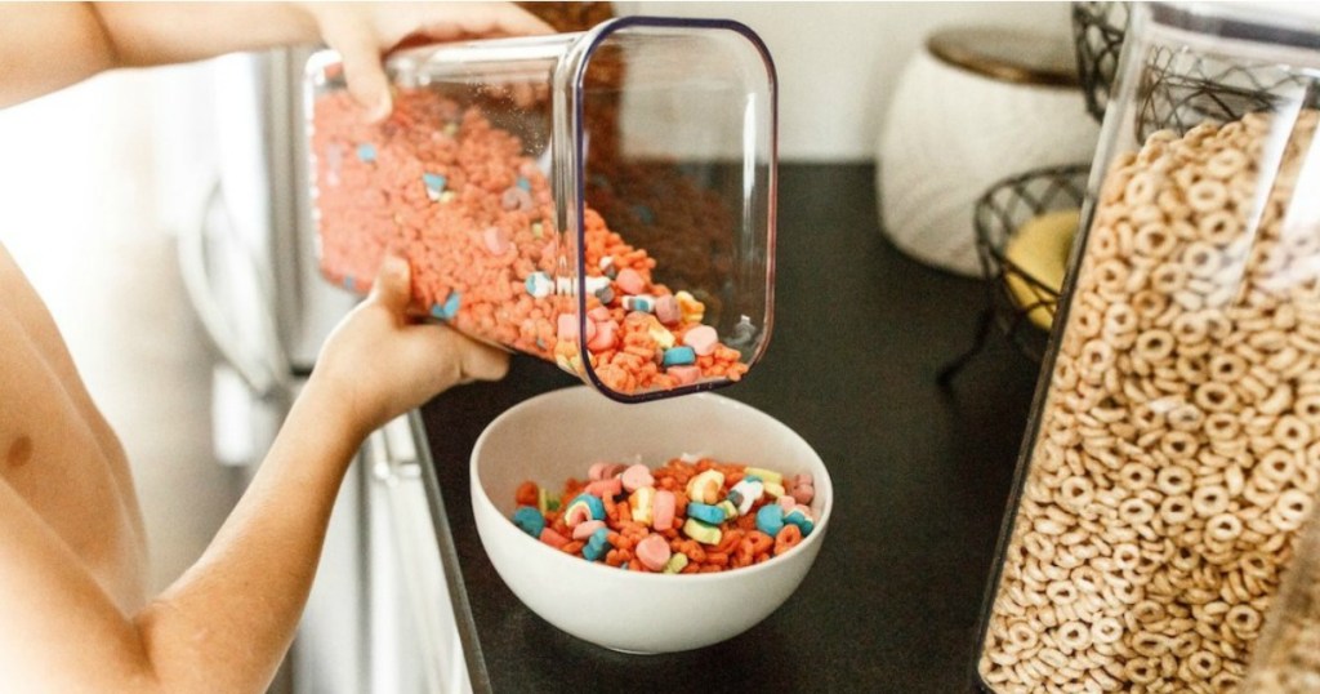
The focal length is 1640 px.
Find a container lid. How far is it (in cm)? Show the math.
Location: (1007, 54)
Endpoints: (927, 41), (1077, 66)
Span in the image = sqrt((1077 - 927)^2 + (66 - 41)^2) = 152 px
Actual span: about 9.3 cm
Depth = focal length * actual span / span in the image = 1640 * 9.3 / 152 = 100.3 cm
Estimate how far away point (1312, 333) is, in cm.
57.6
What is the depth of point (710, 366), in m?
0.71
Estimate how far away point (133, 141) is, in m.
0.98
